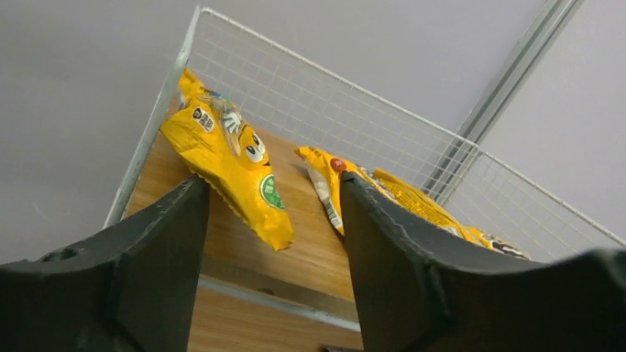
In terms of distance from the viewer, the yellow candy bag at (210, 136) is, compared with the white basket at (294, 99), closer.
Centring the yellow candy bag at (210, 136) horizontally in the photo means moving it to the right.
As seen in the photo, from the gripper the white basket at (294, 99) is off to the right.
